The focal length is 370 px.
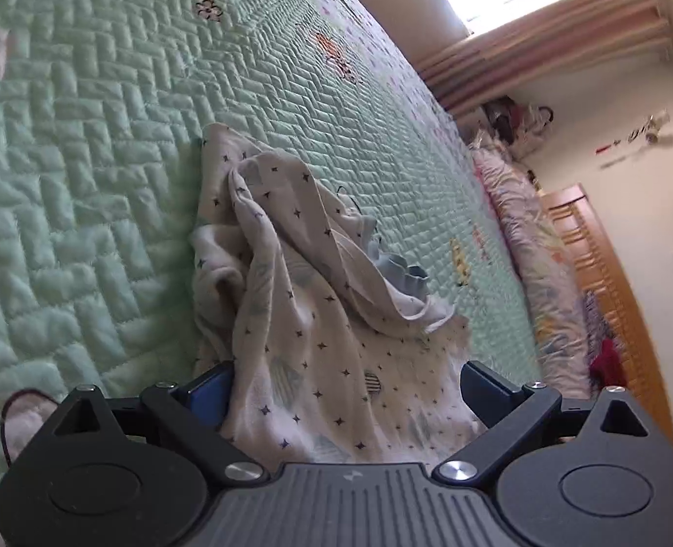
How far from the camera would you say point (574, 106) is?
2169 mm

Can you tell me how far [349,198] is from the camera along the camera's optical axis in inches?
13.78

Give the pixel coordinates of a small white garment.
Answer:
(298, 293)

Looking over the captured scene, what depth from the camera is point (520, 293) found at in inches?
46.93

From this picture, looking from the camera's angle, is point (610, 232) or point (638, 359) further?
point (610, 232)

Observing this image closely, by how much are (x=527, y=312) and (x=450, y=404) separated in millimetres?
1015

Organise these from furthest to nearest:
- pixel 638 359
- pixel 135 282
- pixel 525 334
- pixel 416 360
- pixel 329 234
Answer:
pixel 638 359 > pixel 525 334 > pixel 416 360 > pixel 329 234 > pixel 135 282

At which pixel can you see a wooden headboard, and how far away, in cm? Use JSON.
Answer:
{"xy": [606, 293], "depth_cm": 147.4}

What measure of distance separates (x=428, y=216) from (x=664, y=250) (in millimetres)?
1861

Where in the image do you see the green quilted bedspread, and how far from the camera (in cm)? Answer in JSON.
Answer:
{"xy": [78, 160], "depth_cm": 13.6}

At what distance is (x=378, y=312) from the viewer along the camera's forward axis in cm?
25.9

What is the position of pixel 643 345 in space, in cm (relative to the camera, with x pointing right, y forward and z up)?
(143.3, 124.1, -33.5)

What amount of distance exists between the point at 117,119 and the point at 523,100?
2.798 m

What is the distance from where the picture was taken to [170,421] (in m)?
0.074

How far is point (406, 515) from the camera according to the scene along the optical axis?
48mm

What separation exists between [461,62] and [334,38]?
1.934 m

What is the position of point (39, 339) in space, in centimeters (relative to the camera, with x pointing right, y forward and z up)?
(-11.0, 10.0, -2.4)

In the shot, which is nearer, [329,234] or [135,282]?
[135,282]

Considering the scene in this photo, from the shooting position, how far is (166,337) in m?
0.149

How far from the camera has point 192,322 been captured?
0.164m
